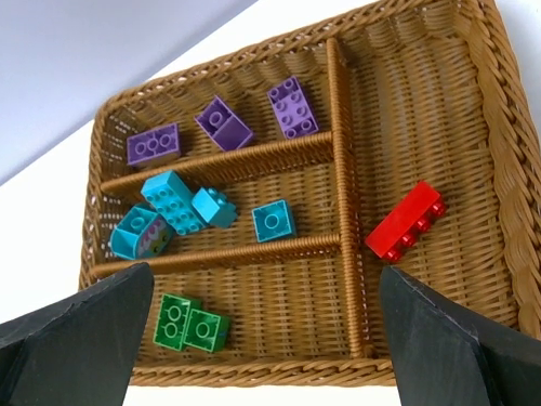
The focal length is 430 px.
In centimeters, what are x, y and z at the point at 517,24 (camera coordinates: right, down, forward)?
(20.7, -14.9, 35.5)

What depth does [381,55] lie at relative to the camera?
39.2cm

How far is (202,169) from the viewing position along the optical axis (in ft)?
1.309

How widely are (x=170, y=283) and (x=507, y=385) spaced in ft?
1.302

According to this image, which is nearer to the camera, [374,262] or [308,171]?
[374,262]

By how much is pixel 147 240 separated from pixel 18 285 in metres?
0.249

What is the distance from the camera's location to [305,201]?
1.290 feet

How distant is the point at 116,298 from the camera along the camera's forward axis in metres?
0.120

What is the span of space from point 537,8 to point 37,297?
60.6cm

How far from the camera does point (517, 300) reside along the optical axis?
0.291m

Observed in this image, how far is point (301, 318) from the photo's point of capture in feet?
1.198

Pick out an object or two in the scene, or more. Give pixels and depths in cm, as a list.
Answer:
- tray (530, 237): 26.0 cm

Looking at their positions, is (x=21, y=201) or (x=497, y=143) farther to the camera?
(x=21, y=201)

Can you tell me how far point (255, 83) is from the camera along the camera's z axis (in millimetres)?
433

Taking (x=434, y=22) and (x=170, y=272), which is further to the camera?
(x=170, y=272)

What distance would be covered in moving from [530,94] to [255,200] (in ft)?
0.823

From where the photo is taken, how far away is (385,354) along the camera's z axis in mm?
323

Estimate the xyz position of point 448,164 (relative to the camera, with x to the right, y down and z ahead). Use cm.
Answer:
(14.5, -3.2, 34.3)
